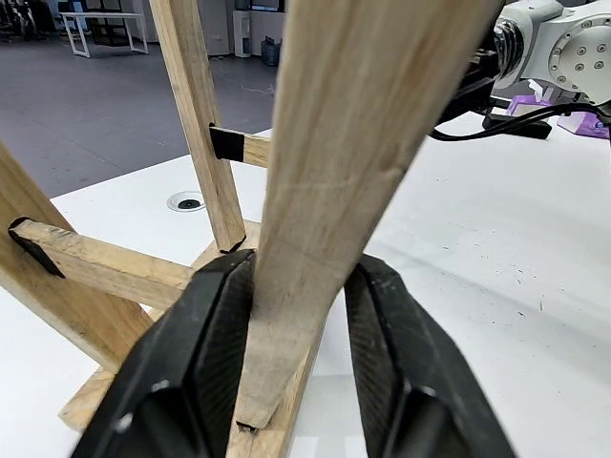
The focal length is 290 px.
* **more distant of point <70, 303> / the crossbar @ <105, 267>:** point <70, 303>
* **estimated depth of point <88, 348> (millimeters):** 158
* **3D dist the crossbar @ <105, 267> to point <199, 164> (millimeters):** 127
